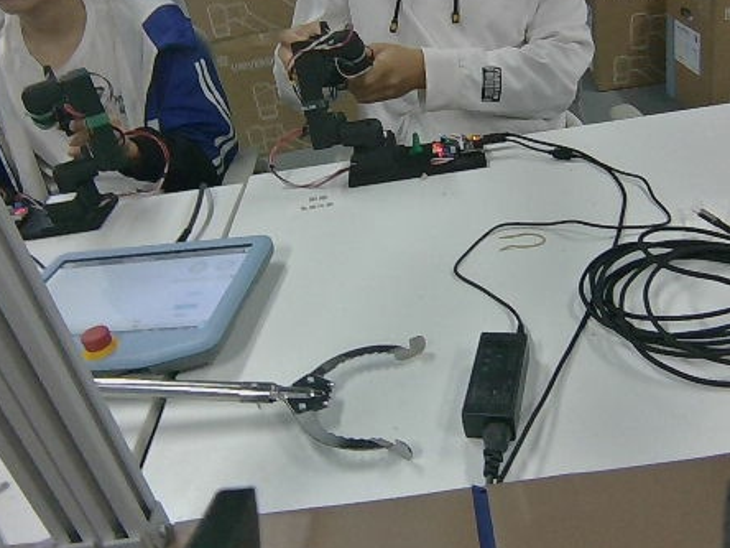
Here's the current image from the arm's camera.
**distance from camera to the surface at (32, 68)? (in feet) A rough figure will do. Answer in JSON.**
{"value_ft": 4}

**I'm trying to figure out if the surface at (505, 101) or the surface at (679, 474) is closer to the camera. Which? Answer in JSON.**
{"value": "surface at (679, 474)"}

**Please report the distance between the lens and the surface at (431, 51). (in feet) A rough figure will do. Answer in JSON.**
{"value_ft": 4}

